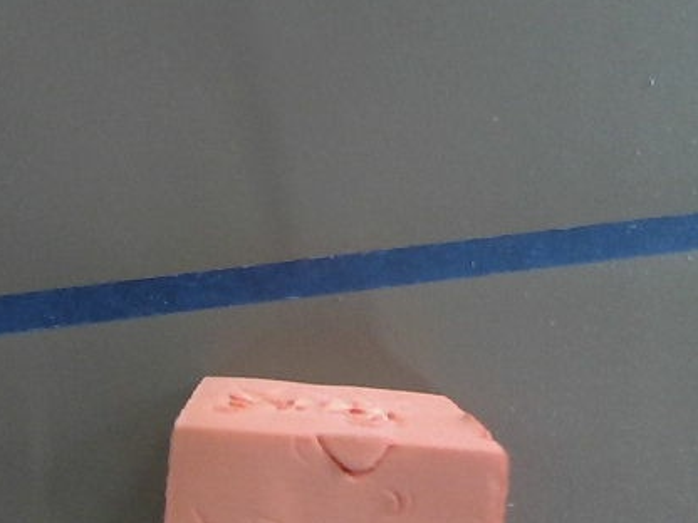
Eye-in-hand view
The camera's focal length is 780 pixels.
quick q: pixel [229, 394] under 0.23 m from the cam?
Yes
what depth is pixel [385, 42] at
About 0.198 m
If I drew a straight line from pixel [405, 171] to pixel [623, 356], how long would it be?
About 0.073 m
